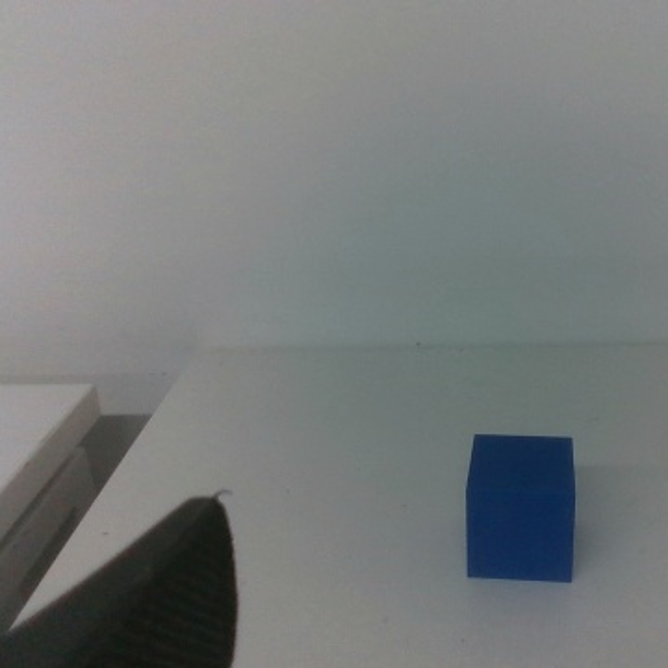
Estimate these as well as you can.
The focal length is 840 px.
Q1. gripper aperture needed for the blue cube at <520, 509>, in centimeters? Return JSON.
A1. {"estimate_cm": 4.9}

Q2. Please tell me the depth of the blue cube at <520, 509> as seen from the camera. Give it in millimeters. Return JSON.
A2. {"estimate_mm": 384}

